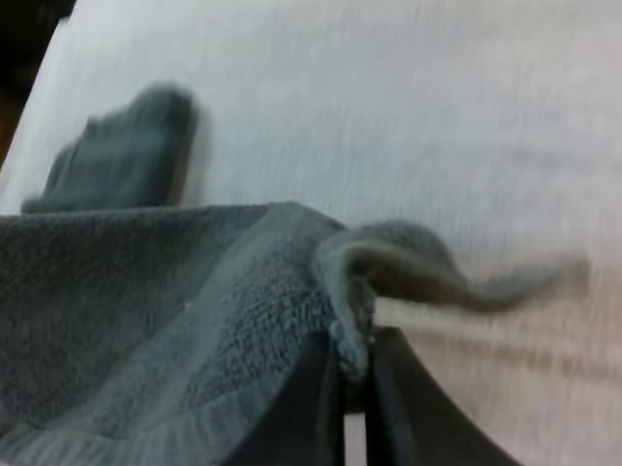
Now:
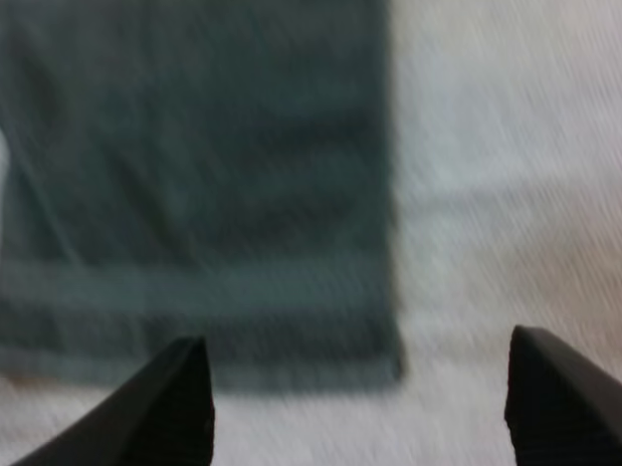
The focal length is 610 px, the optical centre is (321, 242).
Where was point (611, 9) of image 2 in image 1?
out of view
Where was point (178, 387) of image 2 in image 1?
on the gripper
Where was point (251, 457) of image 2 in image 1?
out of view
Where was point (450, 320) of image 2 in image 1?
out of view
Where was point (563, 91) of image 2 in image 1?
out of view
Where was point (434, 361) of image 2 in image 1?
out of view
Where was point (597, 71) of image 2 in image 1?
out of view
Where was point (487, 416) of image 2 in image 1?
out of view
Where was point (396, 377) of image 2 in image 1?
out of view
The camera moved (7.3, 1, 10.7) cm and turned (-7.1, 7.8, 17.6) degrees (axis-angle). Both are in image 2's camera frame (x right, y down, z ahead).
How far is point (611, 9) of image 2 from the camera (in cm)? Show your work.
Match in image 1: out of view, so can't triangulate
Depth ≈ 26.2 cm
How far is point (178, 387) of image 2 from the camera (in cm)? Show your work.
Match in image 1: it moves with the camera, so can't triangulate
Depth ≈ 9.9 cm
